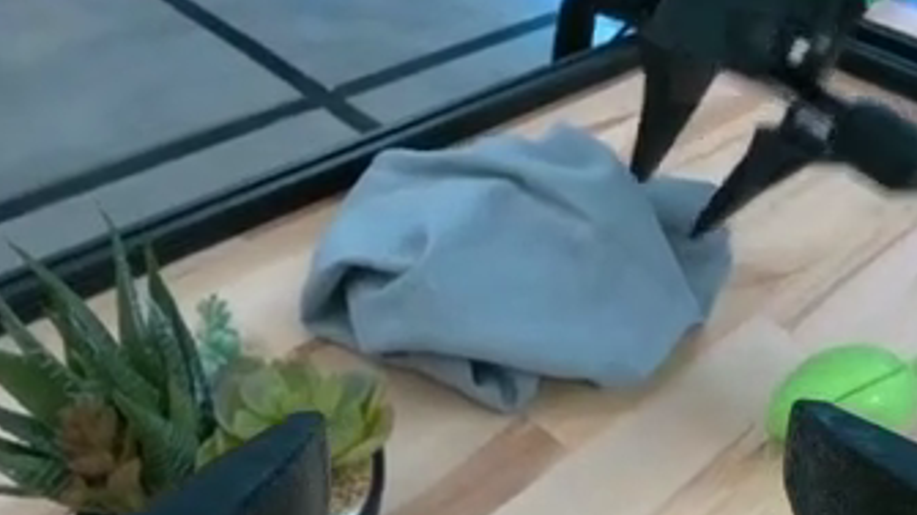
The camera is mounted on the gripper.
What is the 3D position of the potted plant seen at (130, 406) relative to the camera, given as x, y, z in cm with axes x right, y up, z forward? -10.1, -3.4, 26.1
